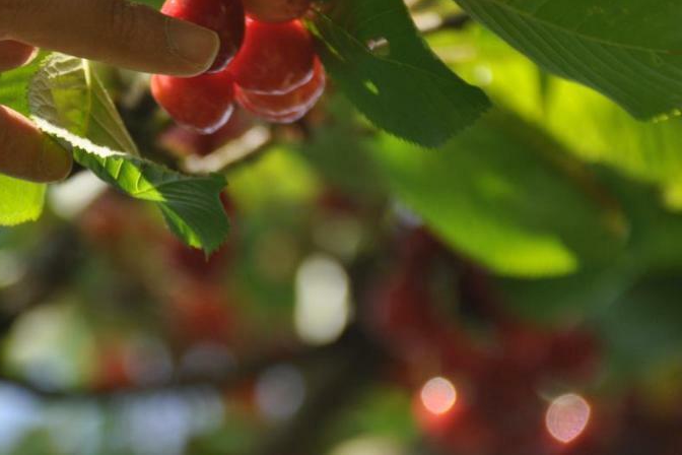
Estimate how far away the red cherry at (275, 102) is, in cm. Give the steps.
Endpoints: (238, 105), (326, 76)
Actual size ≈ 2.1 cm
Apparent size = √((326 - 238)² + (105 - 76)²) = 93 px
Focal length ≈ 5760 px
Distance = focal length × actual size / apparent size = 5760 × 2.1 / 93 = 130.1 cm
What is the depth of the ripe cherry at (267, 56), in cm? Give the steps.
Endpoints: (231, 62), (317, 62)
Actual size ≈ 2.0 cm
Apparent size = 317 - 231 = 86 px
Distance = focal length × actual size / apparent size = 5760 × 2.0 / 86 = 134.0 cm
